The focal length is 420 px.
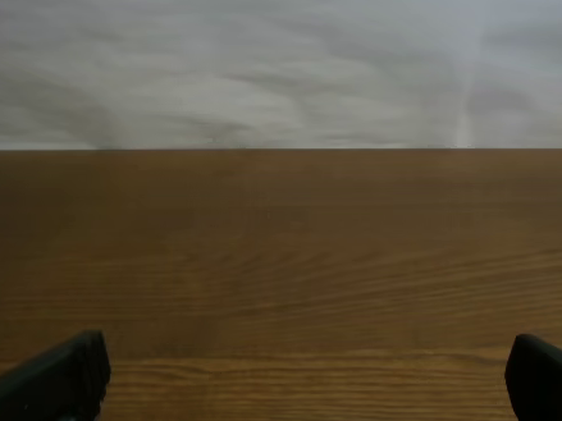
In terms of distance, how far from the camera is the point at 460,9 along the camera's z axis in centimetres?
53.6

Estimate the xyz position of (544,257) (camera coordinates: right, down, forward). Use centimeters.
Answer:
(26.3, 4.7, 39.9)

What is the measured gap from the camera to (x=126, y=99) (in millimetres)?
611

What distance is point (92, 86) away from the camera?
60.2cm

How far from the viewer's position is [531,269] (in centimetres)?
38.4

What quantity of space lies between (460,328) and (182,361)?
0.22 meters

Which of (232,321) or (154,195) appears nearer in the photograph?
(232,321)

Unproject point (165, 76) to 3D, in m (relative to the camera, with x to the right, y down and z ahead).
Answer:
(-0.162, -0.190, 0.593)

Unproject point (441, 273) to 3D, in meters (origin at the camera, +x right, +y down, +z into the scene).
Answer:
(0.151, 0.059, 0.384)

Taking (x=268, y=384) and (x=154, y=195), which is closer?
(x=268, y=384)

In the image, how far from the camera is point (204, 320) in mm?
342

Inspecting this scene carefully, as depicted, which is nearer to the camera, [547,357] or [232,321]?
[547,357]

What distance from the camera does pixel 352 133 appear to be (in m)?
0.63

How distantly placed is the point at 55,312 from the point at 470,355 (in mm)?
334

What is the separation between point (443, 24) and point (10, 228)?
0.59 meters

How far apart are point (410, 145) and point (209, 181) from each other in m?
0.32

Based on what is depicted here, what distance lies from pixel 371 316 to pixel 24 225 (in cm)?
38.6

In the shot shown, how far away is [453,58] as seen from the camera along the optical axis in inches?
22.40

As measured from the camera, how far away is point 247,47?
0.57 metres

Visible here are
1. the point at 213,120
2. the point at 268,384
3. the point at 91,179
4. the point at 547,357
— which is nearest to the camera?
the point at 547,357

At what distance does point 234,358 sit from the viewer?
0.31 m

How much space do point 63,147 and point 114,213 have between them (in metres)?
0.24

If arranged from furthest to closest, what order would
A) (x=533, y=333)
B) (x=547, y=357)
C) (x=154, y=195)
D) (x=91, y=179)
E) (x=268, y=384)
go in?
(x=91, y=179) → (x=154, y=195) → (x=533, y=333) → (x=268, y=384) → (x=547, y=357)
